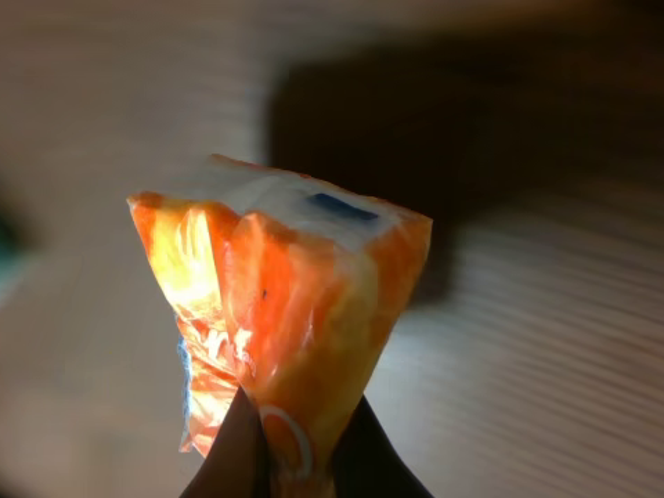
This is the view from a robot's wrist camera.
(1) Say which is more distant from the camera: point column 310, row 222 or point column 610, row 374.
Solution: Point column 610, row 374 is further away.
(2) From this vantage point, how far off is point column 130, row 172, in inches?
Solution: Close to 5.0 in.
(3) If I'm looking through this camera, how far away is point column 296, row 140, in inches?
Solution: 4.2 in or so.
